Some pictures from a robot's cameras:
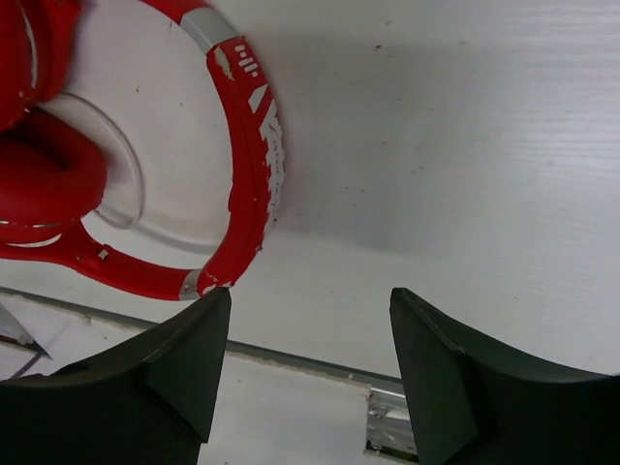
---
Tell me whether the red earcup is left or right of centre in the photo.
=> left
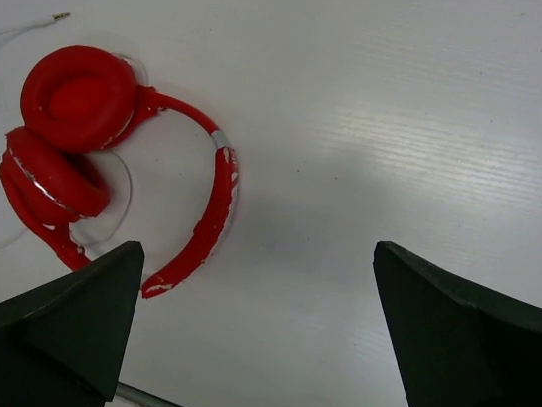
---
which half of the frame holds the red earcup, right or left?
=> left
